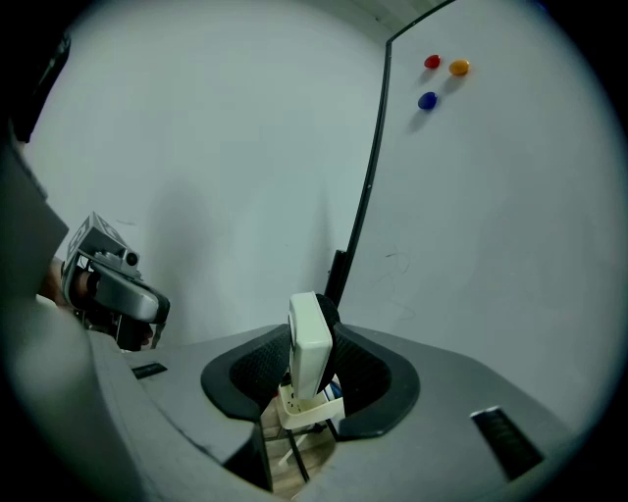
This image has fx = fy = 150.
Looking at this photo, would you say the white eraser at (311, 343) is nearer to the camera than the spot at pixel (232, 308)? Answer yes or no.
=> Yes.
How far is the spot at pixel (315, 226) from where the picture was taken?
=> 0.708 m.
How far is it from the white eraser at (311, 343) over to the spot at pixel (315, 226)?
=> 0.644 m.
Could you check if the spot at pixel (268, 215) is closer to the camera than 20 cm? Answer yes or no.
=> No.
